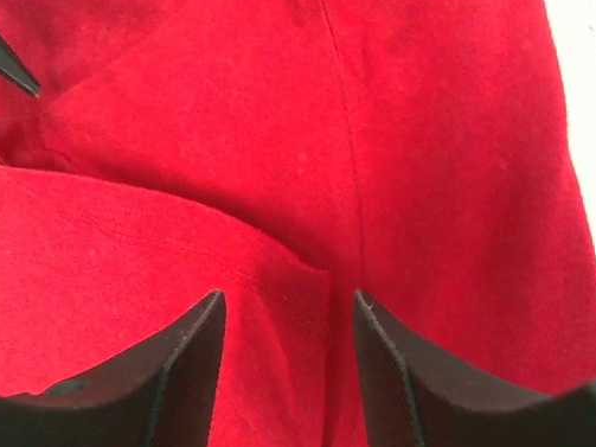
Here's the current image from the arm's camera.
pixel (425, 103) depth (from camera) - 15.9 cm.
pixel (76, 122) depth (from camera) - 21.3 cm.
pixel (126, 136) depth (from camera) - 20.3 cm.
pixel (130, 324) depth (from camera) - 20.7 cm.
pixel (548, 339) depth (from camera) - 14.6 cm.
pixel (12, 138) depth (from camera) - 21.1 cm.
